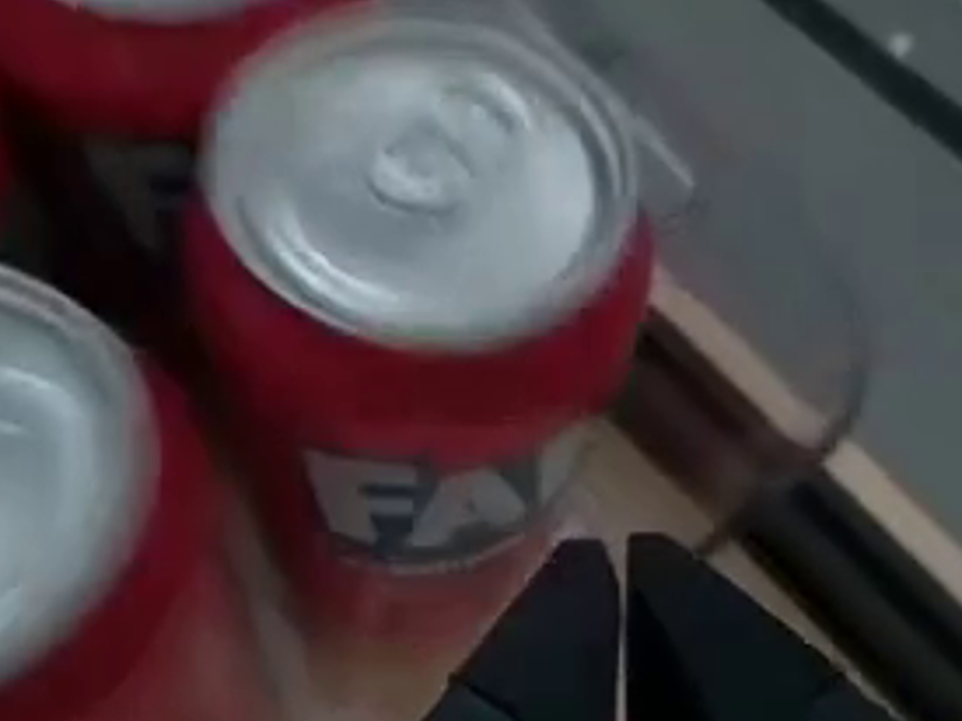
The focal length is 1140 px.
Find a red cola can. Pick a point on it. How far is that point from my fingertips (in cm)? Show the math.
Where the fingertips would meet: at (591, 577), depth ≈ 10.9 cm
Red cola can: at (418, 225), depth ≈ 14.1 cm
Ahead = object depth − fingertip depth = 14.1 − 10.9 = 3.2 cm
Right of the fingertips ≈ -1.8 cm
Down from the fingertips ≈ -3.8 cm
Distance = √(ahead² + right² + down²) = √(3.2² + (-1.8)² + (-3.8)²) = 5.3 cm
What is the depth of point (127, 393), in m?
0.12
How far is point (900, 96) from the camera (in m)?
1.52
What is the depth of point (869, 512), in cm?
24.8
